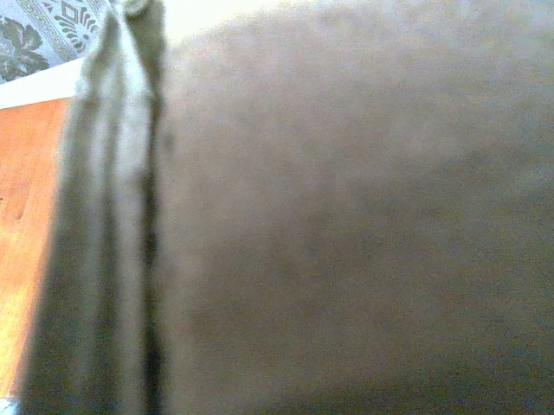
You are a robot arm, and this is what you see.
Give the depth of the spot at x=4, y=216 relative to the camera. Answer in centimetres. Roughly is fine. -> Approx. 21 centimetres
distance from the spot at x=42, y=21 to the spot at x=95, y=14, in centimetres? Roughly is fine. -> Approx. 5 centimetres
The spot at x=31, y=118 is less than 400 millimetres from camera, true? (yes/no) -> Yes
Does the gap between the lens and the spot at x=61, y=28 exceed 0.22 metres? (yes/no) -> Yes
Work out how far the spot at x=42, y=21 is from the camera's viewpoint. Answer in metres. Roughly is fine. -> Approx. 0.31 metres
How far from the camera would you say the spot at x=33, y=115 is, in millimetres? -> Approx. 259 millimetres
